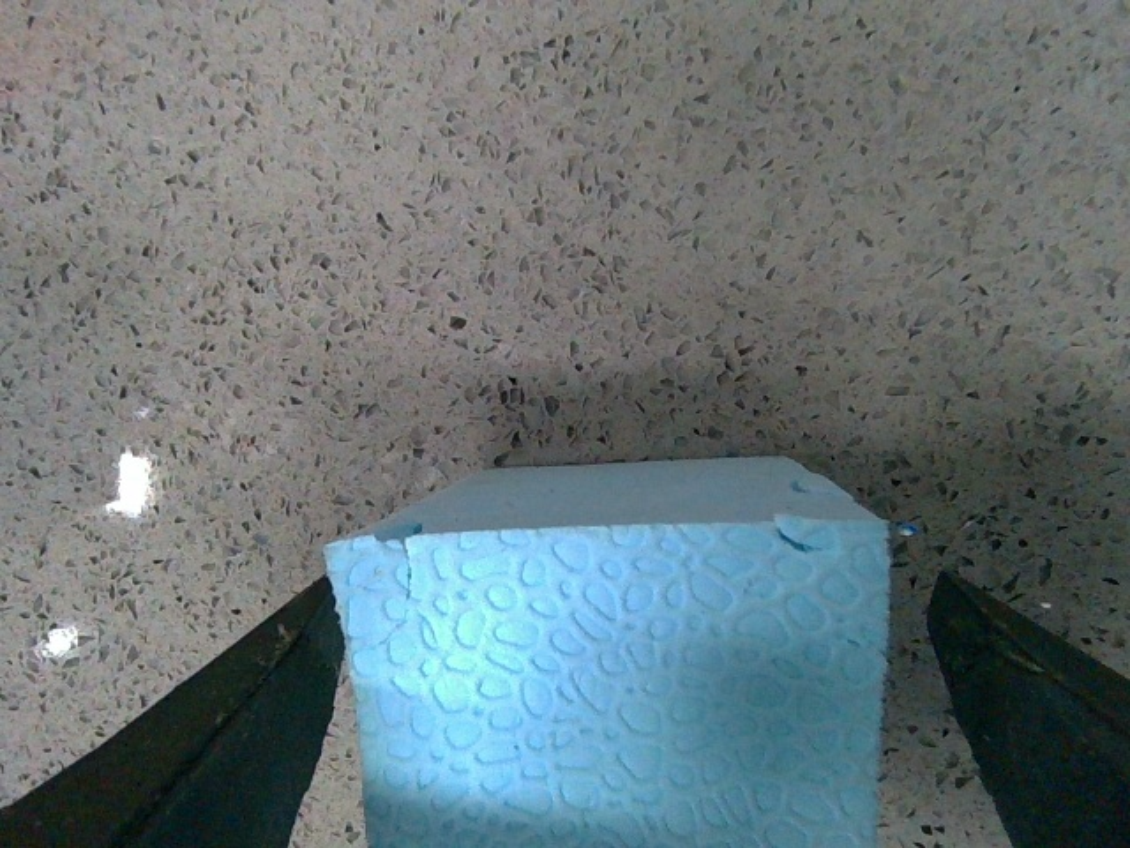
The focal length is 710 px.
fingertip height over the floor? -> The tips are 33 millimeters up.
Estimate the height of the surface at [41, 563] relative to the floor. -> Its height is 0 millimeters.
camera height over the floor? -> It's 132 millimeters up.
